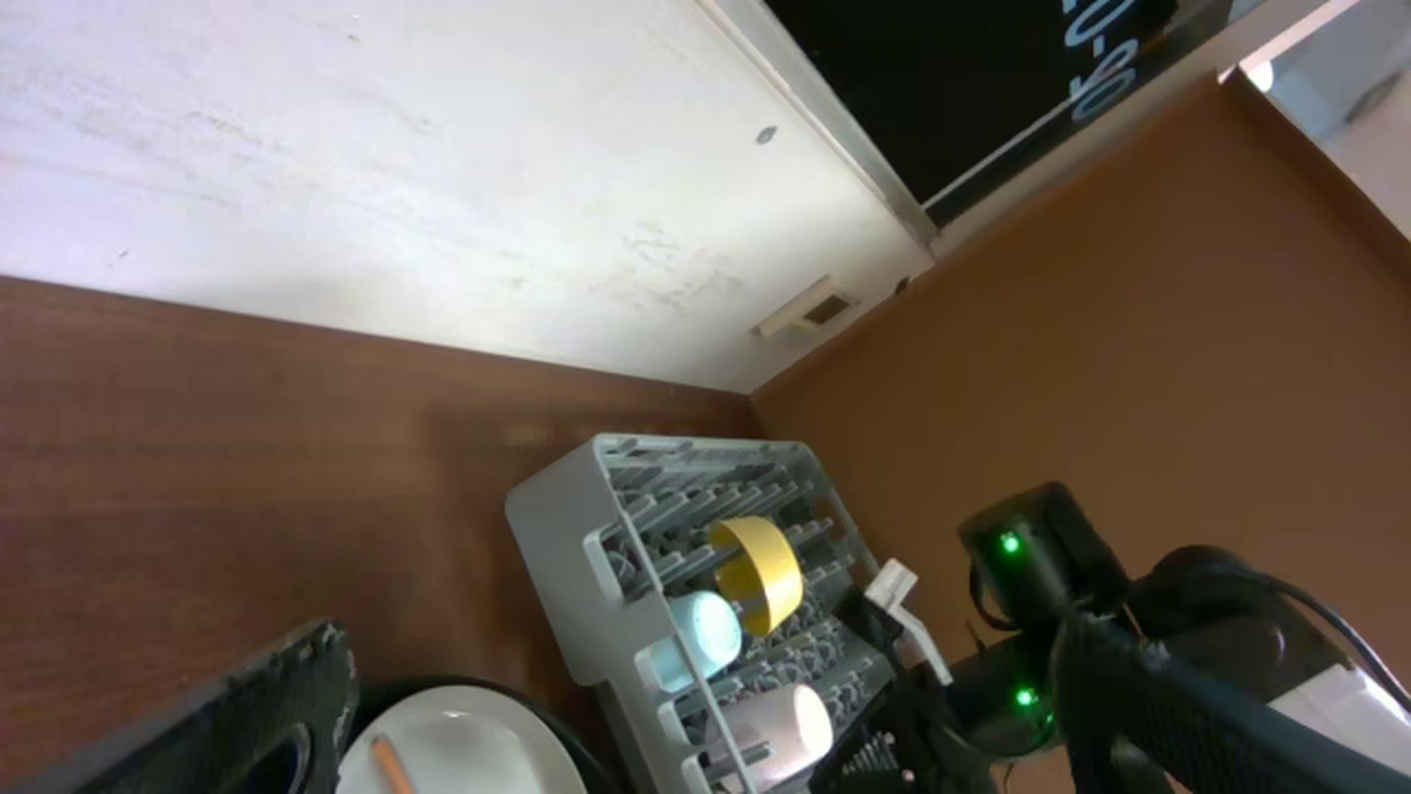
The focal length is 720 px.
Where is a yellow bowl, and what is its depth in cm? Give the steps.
Location: (761, 576)
Opposite edges: (749, 516), (768, 633)
Apparent size = √((768 - 749)² + (633 - 516)²) = 119 px
Physical size ≈ 11.0 cm
Distance = focal length · physical size / apparent size = 720 · 11.0 / 119 = 66.6 cm
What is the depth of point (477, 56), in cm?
41.0
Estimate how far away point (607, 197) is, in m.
0.575
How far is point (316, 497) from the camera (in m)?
0.466
